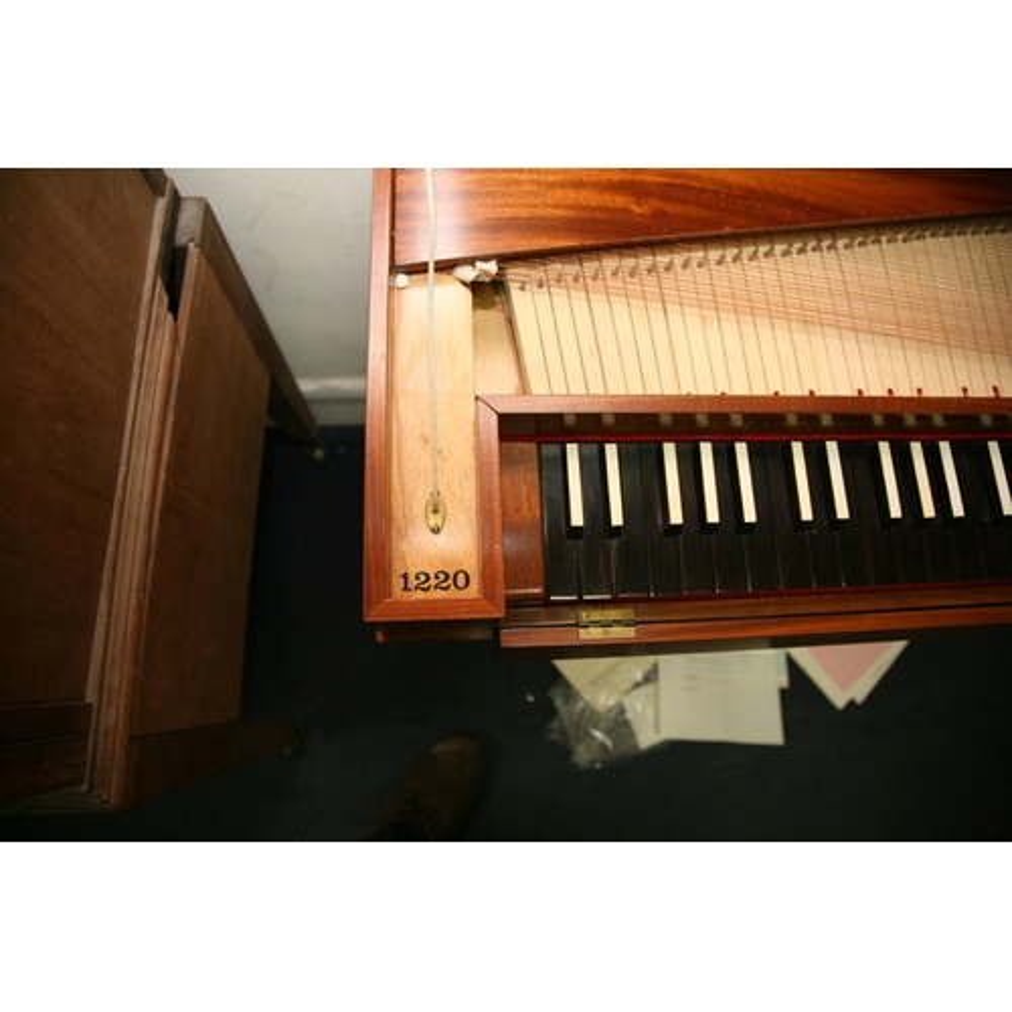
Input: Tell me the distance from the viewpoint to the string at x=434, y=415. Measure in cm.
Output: 55.1 centimeters
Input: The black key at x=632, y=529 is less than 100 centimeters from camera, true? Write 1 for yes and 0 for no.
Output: 1
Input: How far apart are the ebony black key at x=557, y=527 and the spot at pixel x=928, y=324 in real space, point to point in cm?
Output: 34.6 centimeters
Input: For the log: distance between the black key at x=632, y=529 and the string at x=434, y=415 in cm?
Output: 16.4 centimeters
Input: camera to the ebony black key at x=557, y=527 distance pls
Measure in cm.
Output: 57.9 centimeters
